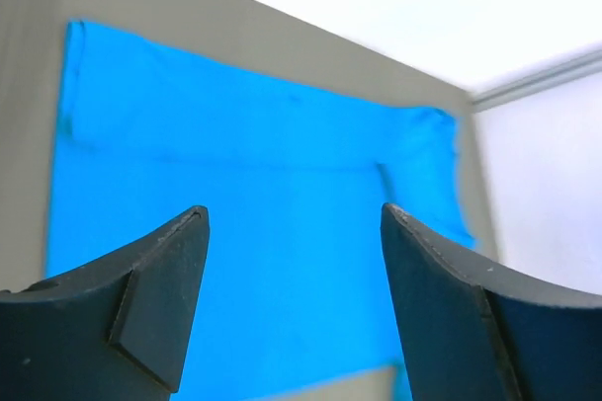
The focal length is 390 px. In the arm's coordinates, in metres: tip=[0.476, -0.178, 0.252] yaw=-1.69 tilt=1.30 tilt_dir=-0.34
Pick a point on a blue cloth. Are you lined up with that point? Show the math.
Blue cloth: pixel (168, 129)
Where the gripper would land, going straight down: (124, 262)
Gap right in the picture ≈ 0.020 m
Gap up in the picture ≈ 0.125 m
Picture right, in the arm's axes = (cos(yaw), sin(yaw)) = (cos(-1.69), sin(-1.69)) = (-0.119, -0.993)
Picture up, in the arm's axes = (-sin(yaw), cos(yaw)) = (0.993, -0.119)
Move = gap right * picture right + gap up * picture up = 0.020 * (-0.119, -0.993) + 0.125 * (0.993, -0.119) = (0.122, -0.035) m
Goal = tip + move = (0.476, -0.178) + (0.122, -0.035) = (0.598, -0.213) m
Length of the move = sqrt(0.122^2 + (-0.035)^2) = 0.127 m
Lined up (within 0.02 m)? 0.127 >= 0.02, so no
